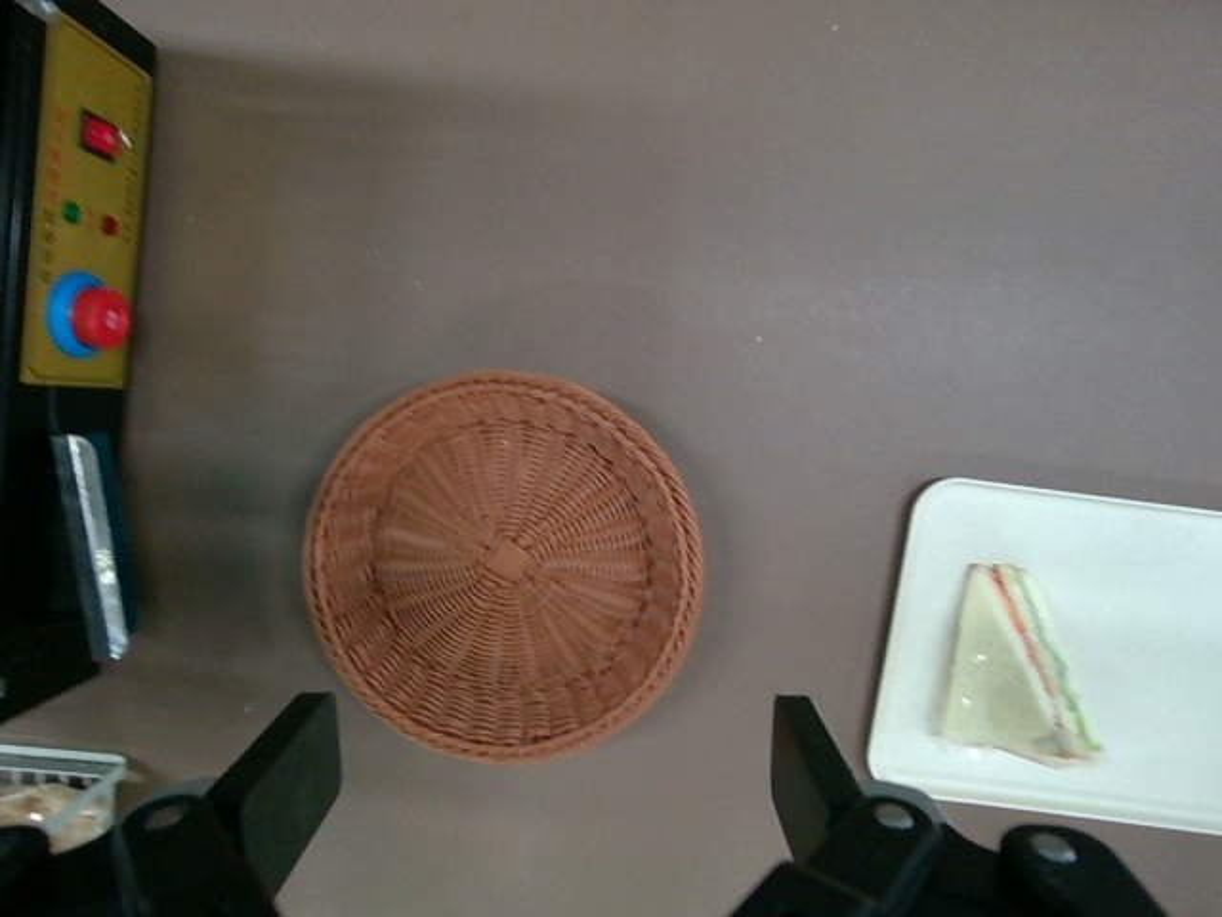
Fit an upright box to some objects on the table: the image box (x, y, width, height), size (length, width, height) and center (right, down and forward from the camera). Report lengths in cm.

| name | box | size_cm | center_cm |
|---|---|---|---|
| brown wicker basket | [304, 373, 399, 387] | [28.2, 27.9, 5.4] | [-8.0, 8.0, 56.5] |

